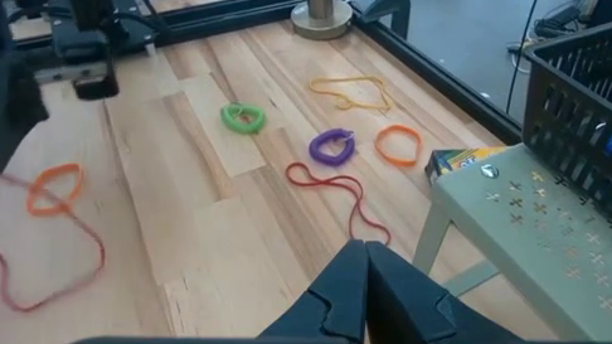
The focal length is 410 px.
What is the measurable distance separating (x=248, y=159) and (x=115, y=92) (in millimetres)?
141

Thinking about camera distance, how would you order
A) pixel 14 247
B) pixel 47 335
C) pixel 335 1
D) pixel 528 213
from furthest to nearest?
1. pixel 335 1
2. pixel 14 247
3. pixel 47 335
4. pixel 528 213

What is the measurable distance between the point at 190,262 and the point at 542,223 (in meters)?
0.274

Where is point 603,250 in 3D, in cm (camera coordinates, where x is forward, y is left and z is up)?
(16.7, -13.0, -3.4)

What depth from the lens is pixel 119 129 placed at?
19.05 inches

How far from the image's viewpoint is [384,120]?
0.485 metres

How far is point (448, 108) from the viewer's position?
0.498m

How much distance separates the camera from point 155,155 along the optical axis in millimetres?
450

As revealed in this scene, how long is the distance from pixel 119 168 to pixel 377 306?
411 mm

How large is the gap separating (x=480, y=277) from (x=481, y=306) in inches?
1.02

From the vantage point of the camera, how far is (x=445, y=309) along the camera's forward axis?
0.218 feet

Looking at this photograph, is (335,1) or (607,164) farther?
(335,1)

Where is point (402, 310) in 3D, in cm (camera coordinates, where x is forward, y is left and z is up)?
(6.8, -1.7, -2.4)

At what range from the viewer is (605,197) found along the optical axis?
17.6 centimetres

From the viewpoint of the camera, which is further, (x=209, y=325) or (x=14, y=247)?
(x=14, y=247)

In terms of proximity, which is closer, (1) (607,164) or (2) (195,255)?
(1) (607,164)

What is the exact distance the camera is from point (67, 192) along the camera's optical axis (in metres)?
0.413

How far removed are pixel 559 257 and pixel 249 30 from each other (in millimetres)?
589

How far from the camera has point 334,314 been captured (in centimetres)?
6.5

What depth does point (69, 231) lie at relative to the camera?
0.378 m

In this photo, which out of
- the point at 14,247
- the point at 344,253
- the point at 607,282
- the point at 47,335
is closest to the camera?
the point at 344,253

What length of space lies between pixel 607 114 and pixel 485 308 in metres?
0.203

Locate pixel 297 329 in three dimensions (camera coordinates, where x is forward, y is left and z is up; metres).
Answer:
(0.060, 0.001, -0.023)
